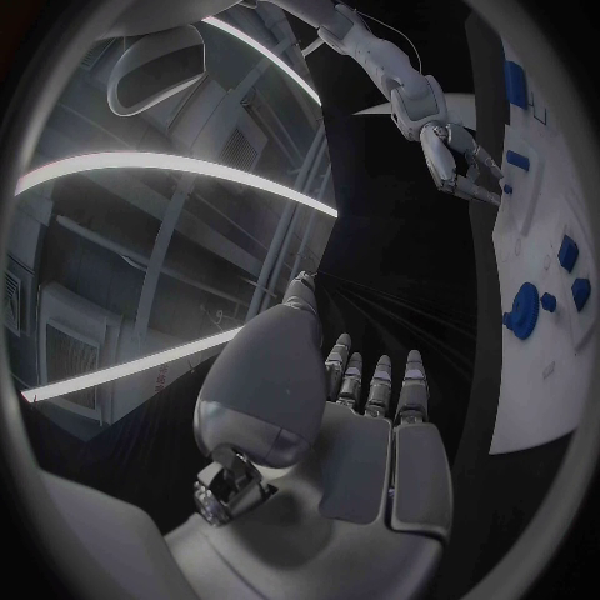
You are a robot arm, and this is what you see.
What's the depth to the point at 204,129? 1.66 m.
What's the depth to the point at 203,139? 1.70 m.
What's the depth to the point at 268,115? 2.10 m.
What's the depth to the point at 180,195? 1.55 m.
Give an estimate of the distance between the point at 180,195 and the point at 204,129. 0.93 m.
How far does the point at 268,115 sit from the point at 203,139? 1.11 m.
